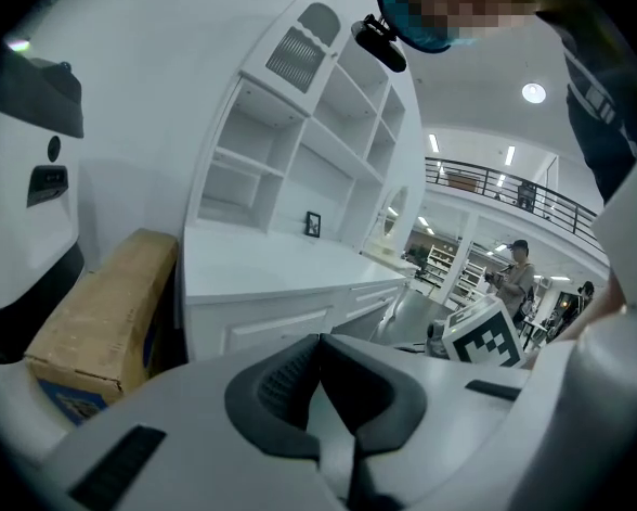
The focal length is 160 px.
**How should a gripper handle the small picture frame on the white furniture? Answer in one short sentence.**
Grip it gently by its edges and keep it upright so the front isn't scratched.

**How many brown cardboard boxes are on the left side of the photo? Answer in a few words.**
Just one box.

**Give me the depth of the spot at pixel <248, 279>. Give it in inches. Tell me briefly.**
I'd say 11.2 inches.

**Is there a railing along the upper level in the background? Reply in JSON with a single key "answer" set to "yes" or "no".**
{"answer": "yes"}

